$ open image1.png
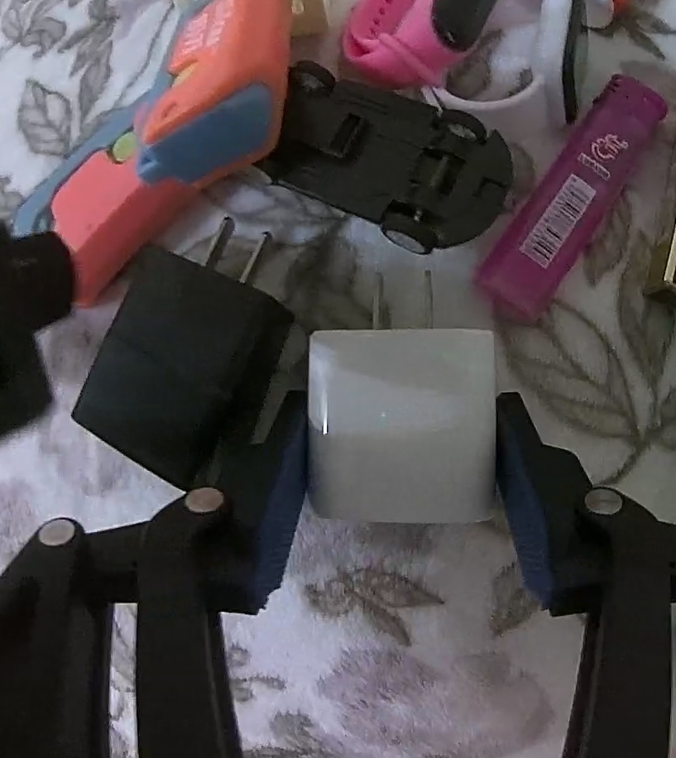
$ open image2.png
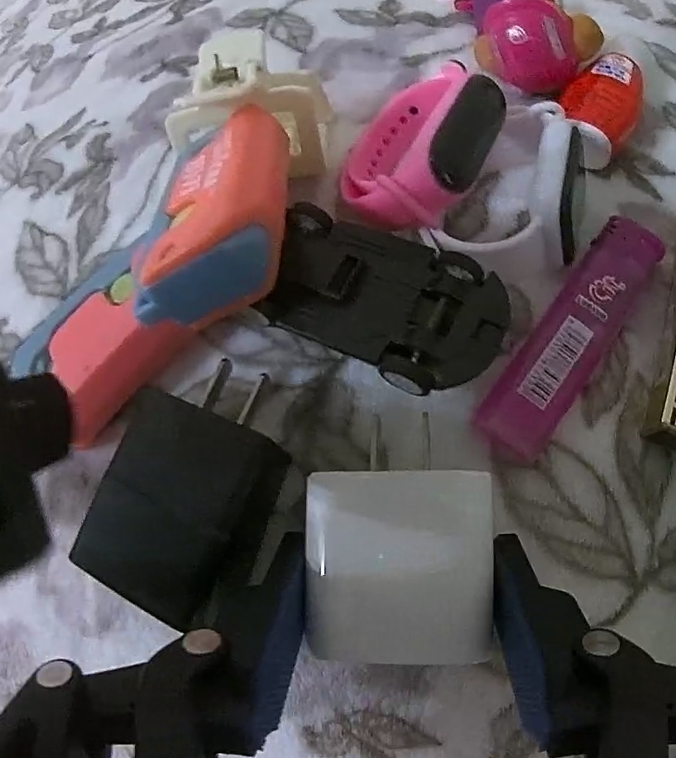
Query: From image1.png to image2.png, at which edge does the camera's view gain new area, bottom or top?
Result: Top.
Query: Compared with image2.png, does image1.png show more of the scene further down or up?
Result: Down.
